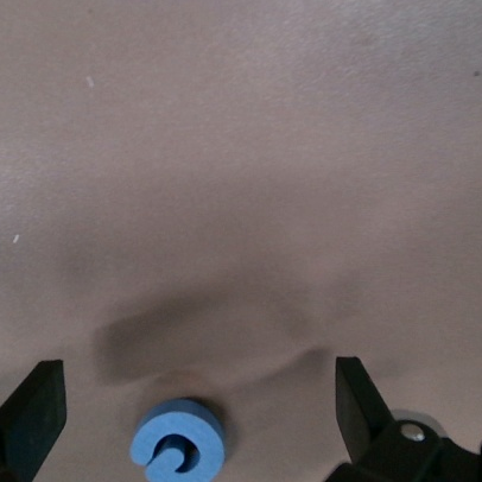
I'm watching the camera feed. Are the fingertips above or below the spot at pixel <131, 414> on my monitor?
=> above
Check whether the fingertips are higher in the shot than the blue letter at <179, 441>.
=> yes
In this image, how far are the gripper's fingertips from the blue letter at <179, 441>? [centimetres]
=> 2.6
